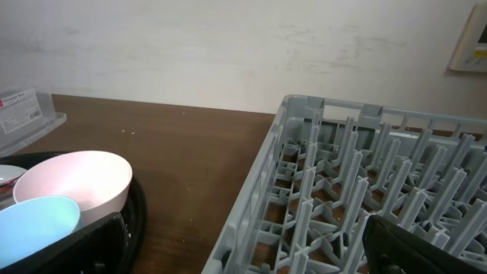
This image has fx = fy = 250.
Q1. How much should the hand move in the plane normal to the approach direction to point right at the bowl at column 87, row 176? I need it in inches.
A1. 8.5 inches left / 4.8 inches down

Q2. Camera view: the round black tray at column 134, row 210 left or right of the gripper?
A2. left

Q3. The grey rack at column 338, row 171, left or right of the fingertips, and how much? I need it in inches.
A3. 5.9 inches right

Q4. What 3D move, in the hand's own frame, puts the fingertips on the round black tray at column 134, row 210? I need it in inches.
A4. 5.2 inches left / 5.4 inches down / 6.4 inches forward

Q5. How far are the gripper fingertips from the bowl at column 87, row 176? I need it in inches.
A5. about 12.9 inches

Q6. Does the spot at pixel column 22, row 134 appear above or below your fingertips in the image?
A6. above

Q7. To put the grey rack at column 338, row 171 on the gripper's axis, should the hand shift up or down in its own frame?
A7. down

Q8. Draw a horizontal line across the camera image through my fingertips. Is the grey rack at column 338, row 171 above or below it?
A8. above

